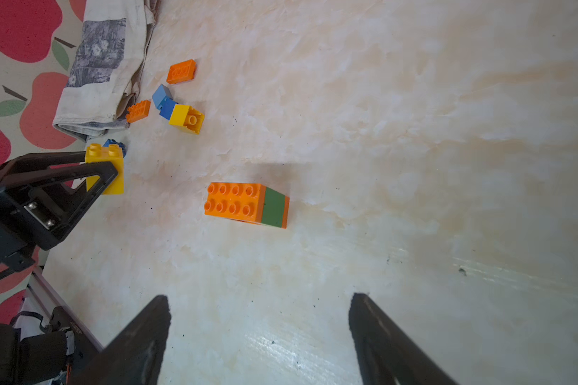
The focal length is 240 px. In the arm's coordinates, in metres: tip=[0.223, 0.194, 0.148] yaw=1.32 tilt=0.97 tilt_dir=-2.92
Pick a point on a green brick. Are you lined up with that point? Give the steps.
Green brick: at (273, 207)
Spot straight below the gripper: (348, 290)
Error right in the picture ~ -0.054 m
Error up in the picture ~ 0.068 m
Picture right, in the arm's axes = (cos(yaw), sin(yaw)) = (cos(1.32), sin(1.32)) = (0.248, 0.969)
Picture up, in the arm's axes = (-sin(yaw), cos(yaw)) = (-0.969, 0.248)
Move = error right * picture right + error up * picture up = -0.054 * (0.248, 0.969) + 0.068 * (-0.969, 0.248) = (-0.079, -0.035) m
Target = tip + move = (0.223, 0.194) + (-0.079, -0.035) = (0.144, 0.159) m
Length of the move = sqrt((-0.079)**2 + (-0.035)**2) = 0.086 m
Lined up (within 0.02 m)? 0.086 >= 0.02, so no
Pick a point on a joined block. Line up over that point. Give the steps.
Joined block: at (185, 120)
Spot straight below the gripper: (348, 290)
Error right in the picture ~ -0.202 m
Error up in the picture ~ 0.209 m
Picture right, in the arm's axes = (cos(yaw), sin(yaw)) = (cos(1.32), sin(1.32)) = (0.248, 0.969)
Picture up, in the arm's axes = (-sin(yaw), cos(yaw)) = (-0.969, 0.248)
Move = error right * picture right + error up * picture up = -0.202 * (0.248, 0.969) + 0.209 * (-0.969, 0.248) = (-0.253, -0.144) m
Target = tip + move = (0.223, 0.194) + (-0.253, -0.144) = (-0.030, 0.050) m
Length of the move = sqrt((-0.253)**2 + (-0.144)**2) = 0.291 m
Lined up to begin with (within 0.02 m)? 0.291 >= 0.02, so no
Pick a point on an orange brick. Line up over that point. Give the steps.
Orange brick: at (181, 72)
Spot straight below the gripper: (348, 290)
Error right in the picture ~ -0.248 m
Error up in the picture ~ 0.325 m
Picture right, in the arm's axes = (cos(yaw), sin(yaw)) = (cos(1.32), sin(1.32)) = (0.248, 0.969)
Picture up, in the arm's axes = (-sin(yaw), cos(yaw)) = (-0.969, 0.248)
Move = error right * picture right + error up * picture up = -0.248 * (0.248, 0.969) + 0.325 * (-0.969, 0.248) = (-0.376, -0.160) m
Target = tip + move = (0.223, 0.194) + (-0.376, -0.160) = (-0.153, 0.034) m
Length of the move = sqrt((-0.376)**2 + (-0.160)**2) = 0.409 m
Lined up to begin with (within 0.02 m)? 0.409 >= 0.02, so no
